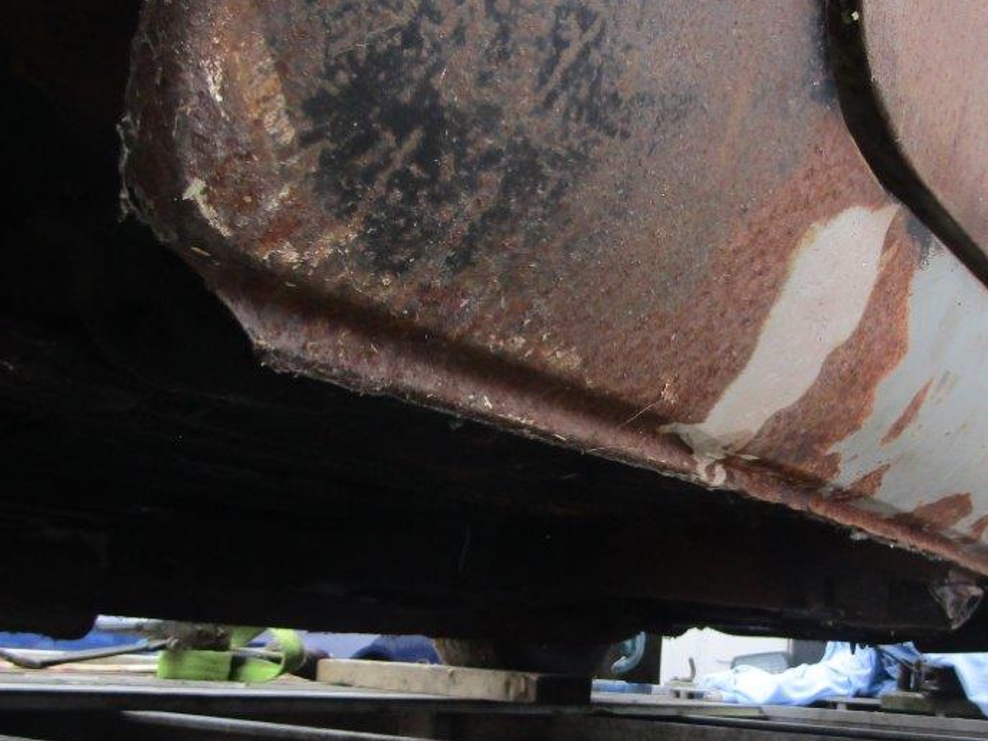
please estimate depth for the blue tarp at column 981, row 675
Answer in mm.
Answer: 2869
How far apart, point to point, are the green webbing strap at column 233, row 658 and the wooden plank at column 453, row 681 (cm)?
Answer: 60.4
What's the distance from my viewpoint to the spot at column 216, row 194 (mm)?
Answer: 948
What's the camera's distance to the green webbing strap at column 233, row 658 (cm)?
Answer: 298.1
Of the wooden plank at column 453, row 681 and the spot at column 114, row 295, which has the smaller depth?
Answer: spot at column 114, row 295
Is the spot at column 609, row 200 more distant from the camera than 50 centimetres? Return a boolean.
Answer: True
